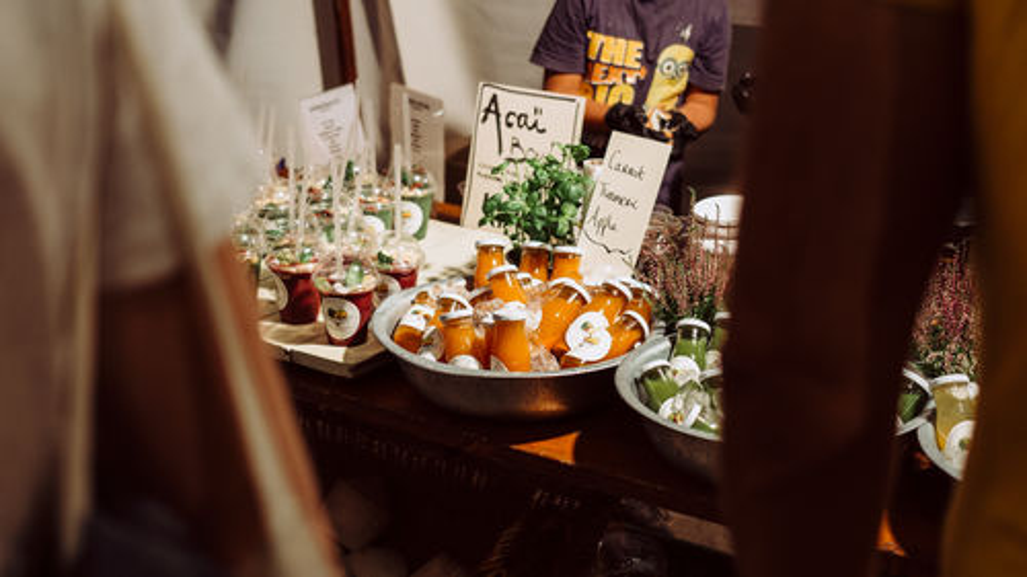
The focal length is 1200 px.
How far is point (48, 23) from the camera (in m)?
0.920
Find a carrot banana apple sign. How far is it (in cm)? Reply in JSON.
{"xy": [621, 204], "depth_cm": 219.2}
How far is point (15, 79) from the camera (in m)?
0.914
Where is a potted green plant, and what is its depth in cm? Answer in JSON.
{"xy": [541, 196], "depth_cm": 225.4}
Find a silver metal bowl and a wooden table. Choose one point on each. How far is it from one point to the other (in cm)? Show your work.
Silver metal bowl: at (493, 382), depth ≈ 181.6 cm
Wooden table: at (567, 456), depth ≈ 180.8 cm
Difference in the image plane ≈ 15.7 cm
Depth difference = 181.6 - 180.8 = 0.8 cm
Total distance = √(difference in the image plane² + depth difference²) = √(15.7² + 0.8²) = 15.7 cm
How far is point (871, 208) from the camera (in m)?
1.127
